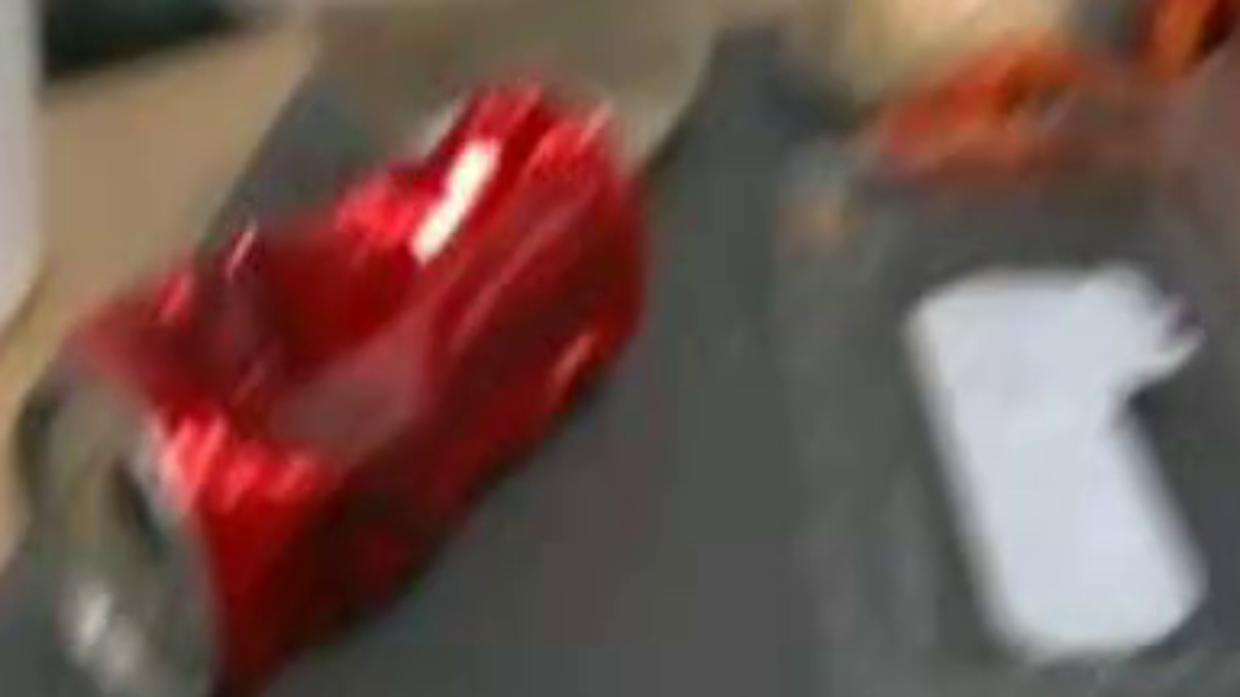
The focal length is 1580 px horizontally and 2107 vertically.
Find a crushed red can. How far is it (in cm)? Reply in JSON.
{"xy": [256, 434], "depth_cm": 28.7}
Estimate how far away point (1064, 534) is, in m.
0.297
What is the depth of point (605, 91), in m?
0.444
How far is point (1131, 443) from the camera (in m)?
0.315
